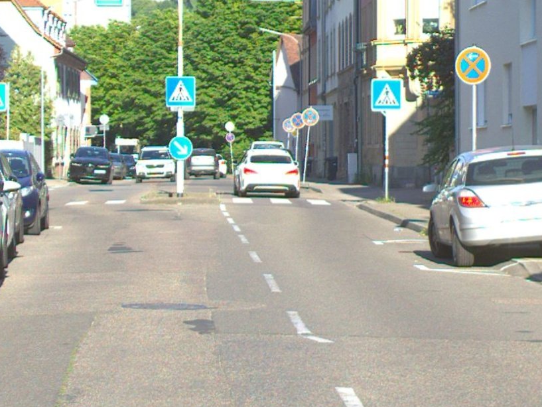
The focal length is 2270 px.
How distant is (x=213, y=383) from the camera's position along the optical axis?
554 inches

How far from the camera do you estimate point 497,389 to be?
1419 centimetres

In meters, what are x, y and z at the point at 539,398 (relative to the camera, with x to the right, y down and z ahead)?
(1.63, 1.17, 13.87)

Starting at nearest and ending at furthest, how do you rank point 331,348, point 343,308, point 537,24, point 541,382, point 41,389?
1. point 41,389
2. point 541,382
3. point 331,348
4. point 343,308
5. point 537,24

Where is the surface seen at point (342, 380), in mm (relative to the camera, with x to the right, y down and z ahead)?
(453, 1106, 14341)

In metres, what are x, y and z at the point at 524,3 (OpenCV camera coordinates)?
(5.28, -4.13, 47.30)

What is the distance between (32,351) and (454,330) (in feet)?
12.9

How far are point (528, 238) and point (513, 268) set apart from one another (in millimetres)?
668

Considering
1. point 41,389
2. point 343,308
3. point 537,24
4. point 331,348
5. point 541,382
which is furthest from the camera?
point 537,24

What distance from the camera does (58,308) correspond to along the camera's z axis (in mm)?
20398

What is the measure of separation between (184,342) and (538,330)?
3.48 metres

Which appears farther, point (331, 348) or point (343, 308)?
point (343, 308)

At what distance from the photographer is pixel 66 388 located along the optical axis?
13622 millimetres

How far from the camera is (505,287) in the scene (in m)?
24.5

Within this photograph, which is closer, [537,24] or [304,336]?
[304,336]

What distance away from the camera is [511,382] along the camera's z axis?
582 inches

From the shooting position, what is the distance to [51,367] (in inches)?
587

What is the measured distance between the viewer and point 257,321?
61.2 feet

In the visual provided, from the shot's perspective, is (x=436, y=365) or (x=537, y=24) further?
(x=537, y=24)

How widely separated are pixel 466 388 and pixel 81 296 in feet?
28.1

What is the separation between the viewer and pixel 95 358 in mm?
15548

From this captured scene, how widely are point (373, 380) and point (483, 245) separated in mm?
14171

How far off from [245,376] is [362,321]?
15.0 feet
